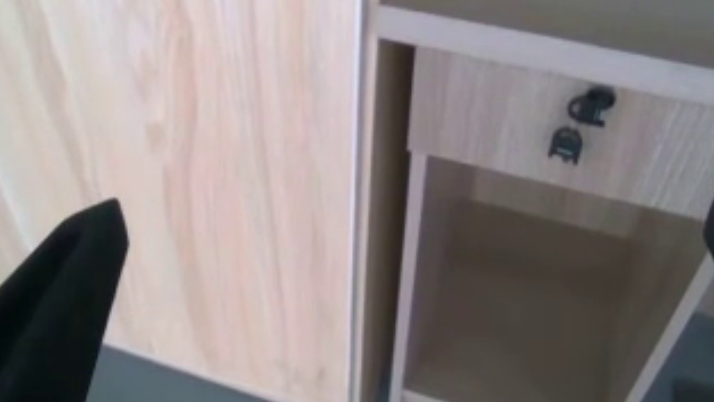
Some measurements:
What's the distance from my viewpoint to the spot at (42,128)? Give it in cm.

About 72.1 centimetres.

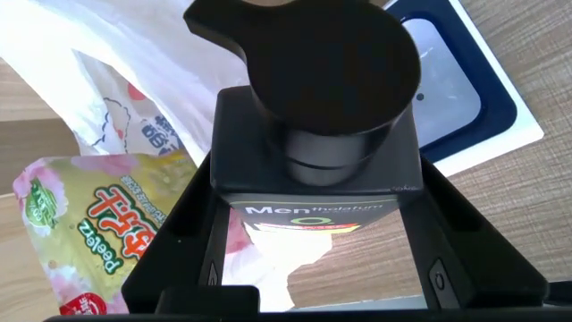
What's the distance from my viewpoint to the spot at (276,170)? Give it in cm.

About 8.7 centimetres.

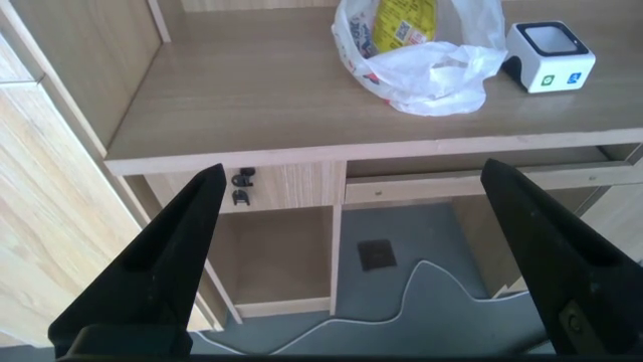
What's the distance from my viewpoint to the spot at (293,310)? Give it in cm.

About 91.1 centimetres.

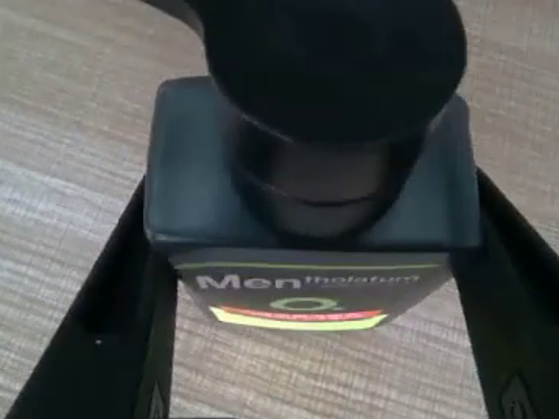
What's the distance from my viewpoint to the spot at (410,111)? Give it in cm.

About 6.4 centimetres.

